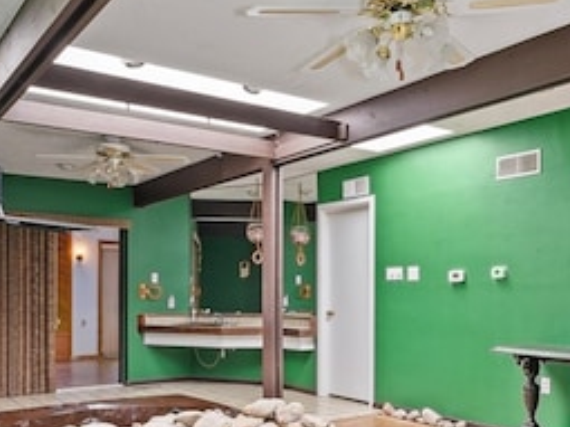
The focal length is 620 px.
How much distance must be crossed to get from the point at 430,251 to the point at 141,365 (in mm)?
4160

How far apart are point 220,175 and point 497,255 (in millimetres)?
2912

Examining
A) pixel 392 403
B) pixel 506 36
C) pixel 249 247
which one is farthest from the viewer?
pixel 249 247

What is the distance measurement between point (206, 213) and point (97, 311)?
125 inches

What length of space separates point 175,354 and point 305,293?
7.01 feet

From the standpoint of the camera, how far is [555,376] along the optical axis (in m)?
4.71

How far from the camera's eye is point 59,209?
767 cm

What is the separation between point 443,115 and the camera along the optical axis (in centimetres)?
428

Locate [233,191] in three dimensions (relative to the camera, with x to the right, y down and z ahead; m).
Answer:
(-0.71, -0.25, 8.68)

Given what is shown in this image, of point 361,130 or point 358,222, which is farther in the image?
point 358,222

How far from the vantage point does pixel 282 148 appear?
574 cm

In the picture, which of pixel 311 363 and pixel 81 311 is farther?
pixel 81 311

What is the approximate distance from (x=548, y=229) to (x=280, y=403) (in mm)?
2623

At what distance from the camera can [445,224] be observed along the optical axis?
578 cm

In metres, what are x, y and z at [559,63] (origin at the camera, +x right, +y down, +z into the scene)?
(1.53, -0.80, 3.60)

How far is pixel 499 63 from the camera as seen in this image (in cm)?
390

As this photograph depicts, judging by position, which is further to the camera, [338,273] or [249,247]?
[249,247]

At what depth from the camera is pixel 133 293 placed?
8071mm

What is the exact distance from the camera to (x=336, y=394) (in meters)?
6.92

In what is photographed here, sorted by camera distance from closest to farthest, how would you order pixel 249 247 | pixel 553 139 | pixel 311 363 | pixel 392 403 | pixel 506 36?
pixel 506 36 → pixel 553 139 → pixel 392 403 → pixel 311 363 → pixel 249 247

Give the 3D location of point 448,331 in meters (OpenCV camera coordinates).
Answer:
(1.52, 1.13, 5.63)

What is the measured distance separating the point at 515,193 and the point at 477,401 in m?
1.83

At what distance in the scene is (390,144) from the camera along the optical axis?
20.1 feet
